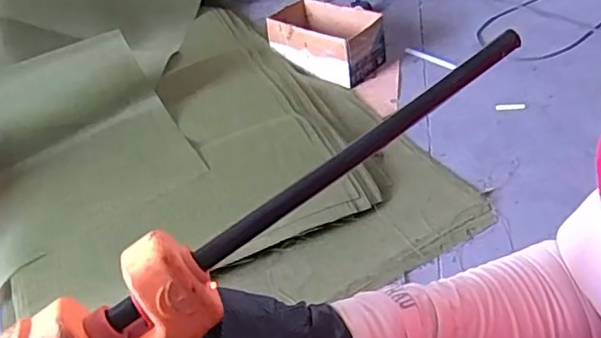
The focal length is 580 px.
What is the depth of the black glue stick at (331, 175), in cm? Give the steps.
Endpoints: (109, 324), (519, 37)
Actual size ≈ 24.6 cm
Size in pixels = √((519 − 109)² + (324 − 37)²) = 500 px
Depth = focal length × actual size / size in pixels = 580 × 24.6 / 500 = 28.5 cm
